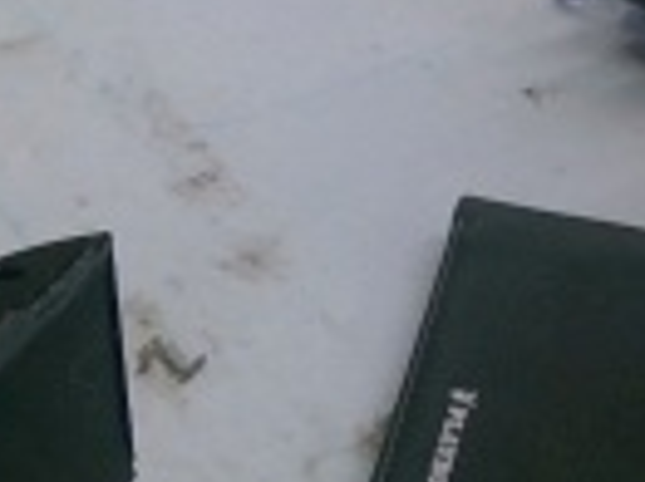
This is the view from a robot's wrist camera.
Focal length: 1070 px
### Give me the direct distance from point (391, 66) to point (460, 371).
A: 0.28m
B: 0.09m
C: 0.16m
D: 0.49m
C

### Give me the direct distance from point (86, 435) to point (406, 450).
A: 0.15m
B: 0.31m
A

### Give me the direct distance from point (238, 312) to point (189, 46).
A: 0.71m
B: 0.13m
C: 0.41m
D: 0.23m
B

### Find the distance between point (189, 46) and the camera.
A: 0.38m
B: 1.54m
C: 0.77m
A

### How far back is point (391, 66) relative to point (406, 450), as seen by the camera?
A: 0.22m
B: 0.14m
B

